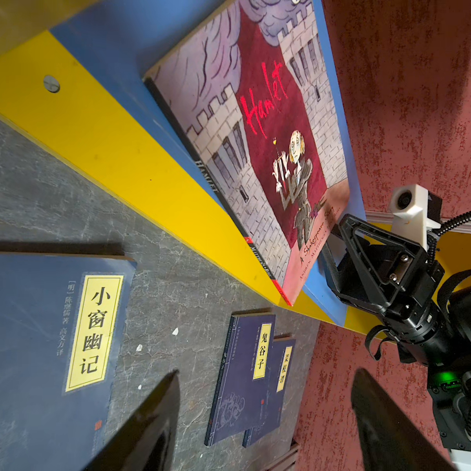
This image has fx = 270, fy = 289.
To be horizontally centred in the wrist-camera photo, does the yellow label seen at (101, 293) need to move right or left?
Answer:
Right
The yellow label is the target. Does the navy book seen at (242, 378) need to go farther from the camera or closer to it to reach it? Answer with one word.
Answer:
Closer
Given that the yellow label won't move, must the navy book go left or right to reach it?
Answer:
Left
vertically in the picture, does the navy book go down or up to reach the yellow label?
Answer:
Up
